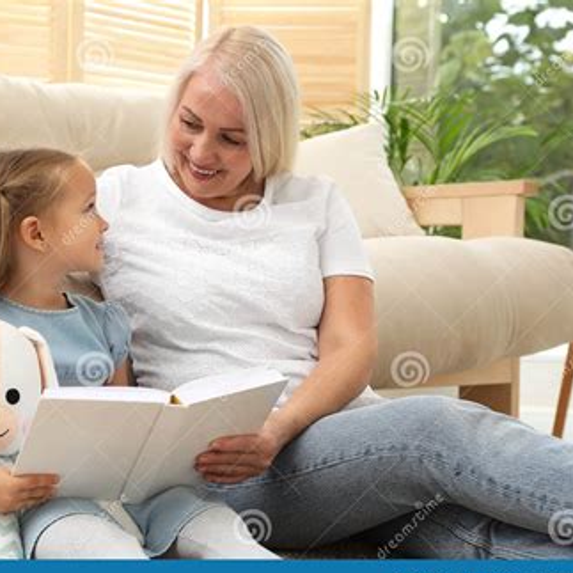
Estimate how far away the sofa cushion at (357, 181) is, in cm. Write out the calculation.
Edges: (335, 131), (377, 237)
Physical span: about 22.2 cm
Apparent span = sqrt((377 - 335)^2 + (237 - 131)^2) = 114 px
Focal length: about 2110 px
Distance = focal length * physical span / apparent span = 2110 * 22.2 / 114 = 410.9 cm
